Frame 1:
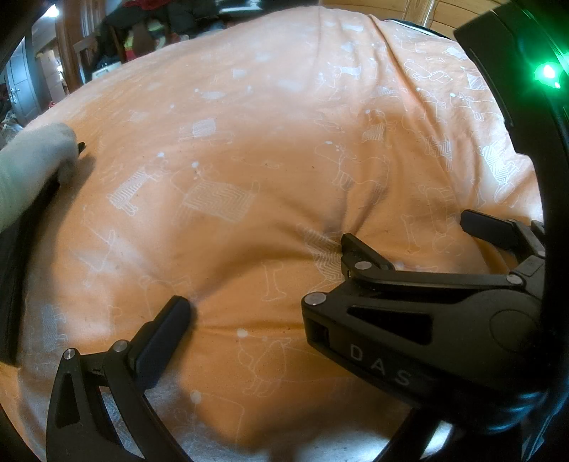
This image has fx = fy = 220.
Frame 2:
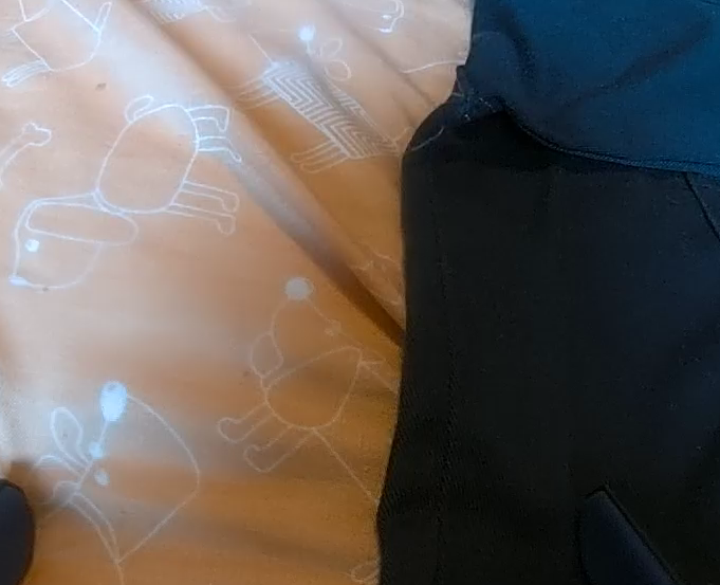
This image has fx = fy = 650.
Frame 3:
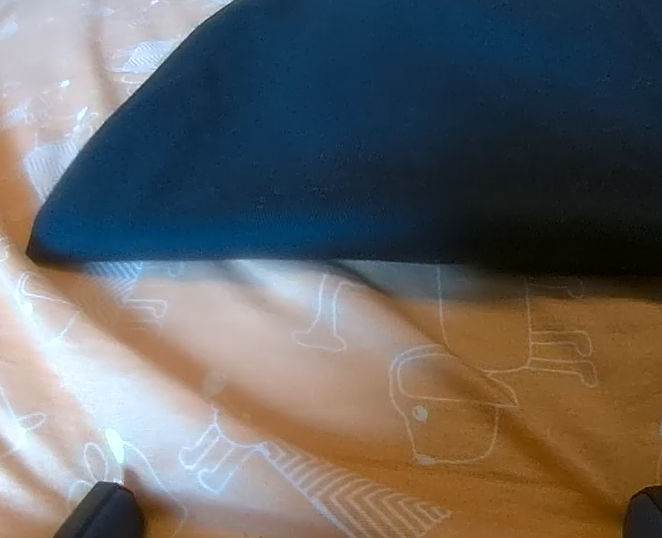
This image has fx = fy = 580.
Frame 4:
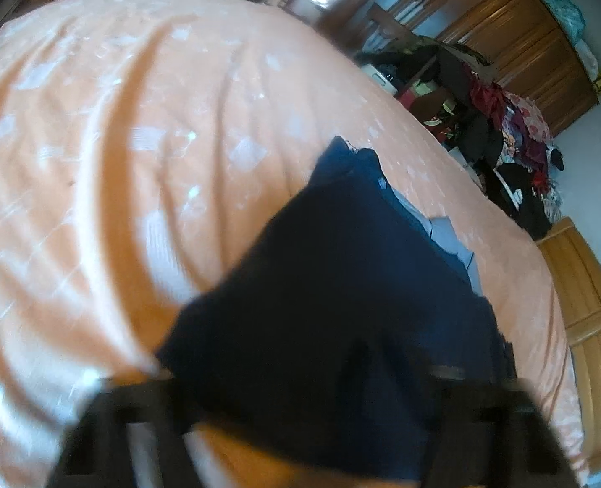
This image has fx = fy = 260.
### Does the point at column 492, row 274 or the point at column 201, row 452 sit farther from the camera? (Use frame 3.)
The point at column 492, row 274 is more distant.

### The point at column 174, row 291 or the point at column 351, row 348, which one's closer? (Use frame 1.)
It's the point at column 351, row 348.

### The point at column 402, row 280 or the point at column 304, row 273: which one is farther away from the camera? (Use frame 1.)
The point at column 304, row 273.

